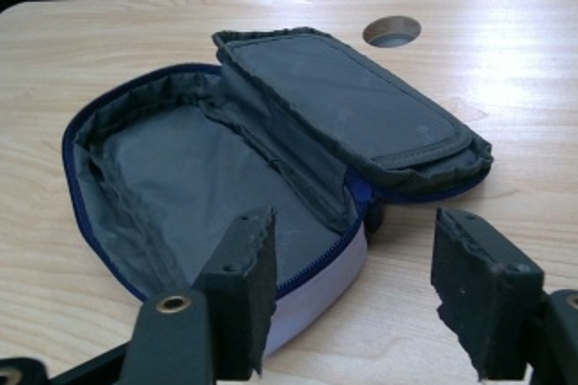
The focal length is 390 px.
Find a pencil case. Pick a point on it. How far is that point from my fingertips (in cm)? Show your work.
Where the fingertips would meet: at (354, 235), depth ≈ 11.2 cm
Pencil case: at (289, 128), depth ≈ 24.0 cm
Ahead = object depth - fingertip depth = 24.0 - 11.2 = 12.8 cm
Right of the fingertips ≈ -3.0 cm
Down from the fingertips ≈ -5.9 cm
Straight-line distance = √(ahead² + right² + down²) = √(12.8² + (-3.0)² + (-5.9)²) = 14.4 cm
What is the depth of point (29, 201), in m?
0.29
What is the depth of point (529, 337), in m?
0.07
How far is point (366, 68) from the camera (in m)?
0.26
